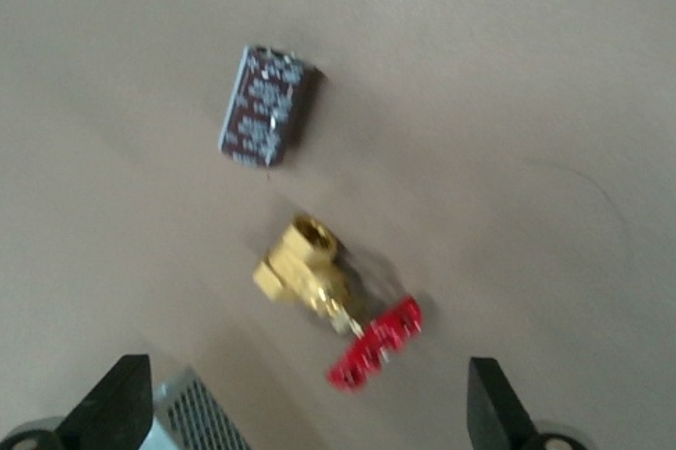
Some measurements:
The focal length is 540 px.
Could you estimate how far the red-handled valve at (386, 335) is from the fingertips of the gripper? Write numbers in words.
Six centimetres
